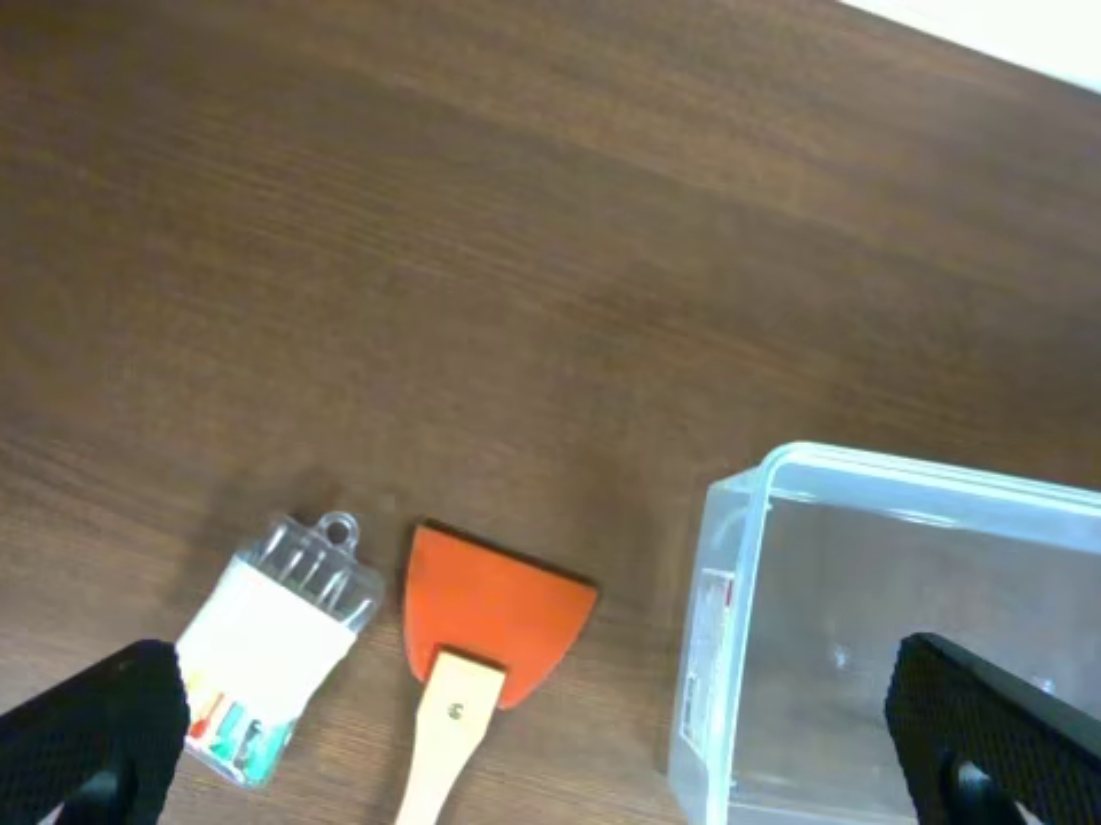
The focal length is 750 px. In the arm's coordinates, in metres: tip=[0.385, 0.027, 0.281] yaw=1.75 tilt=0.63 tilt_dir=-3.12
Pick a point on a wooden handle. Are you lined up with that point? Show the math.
Wooden handle: at (462, 690)
Going straight down, the gripper lands at: (476, 575)
Offset right in the picture ≈ -0.006 m
Offset up in the picture ≈ -0.054 m
Picture right, in the arm's axes = (cos(yaw), sin(yaw)) = (cos(1.75), sin(1.75)) = (-0.178, 0.984)
Picture up, in the arm's axes = (-sin(yaw), cos(yaw)) = (-0.984, -0.178)
Move = offset right × picture right + offset up × picture up = -0.006 × (-0.178, 0.984) + (-0.054) × (-0.984, -0.178) = (0.054, 0.004) m
New position = tip + move = (0.385, 0.027) + (0.054, 0.004) = (0.439, 0.031) m
Length of the move = √(0.054² + 0.004²) = 0.054 m
Lined up (within 0.02 m)? 0.054 ≥ 0.02, so no
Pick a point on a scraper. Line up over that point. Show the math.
Scraper: at (498, 610)
Going straight down, the gripper lands at: (476, 575)
Offset right in the picture ≈ 0.011 m
Offset up in the picture ≈ -0.017 m
Picture right, in the arm's axes = (cos(yaw), sin(yaw)) = (cos(1.75), sin(1.75)) = (-0.178, 0.984)
Picture up, in the arm's axes = (-sin(yaw), cos(yaw)) = (-0.984, -0.178)
Move = offset right × picture right + offset up × picture up = 0.011 × (-0.178, 0.984) + (-0.017) × (-0.984, -0.178) = (0.015, 0.014) m
New position = tip + move = (0.385, 0.027) + (0.015, 0.014) = (0.400, 0.041) m
Length of the move = √(0.015² + 0.014²) = 0.021 m
Lined up to begin with (within 0.02 m)? 0.021 ≥ 0.02, so no
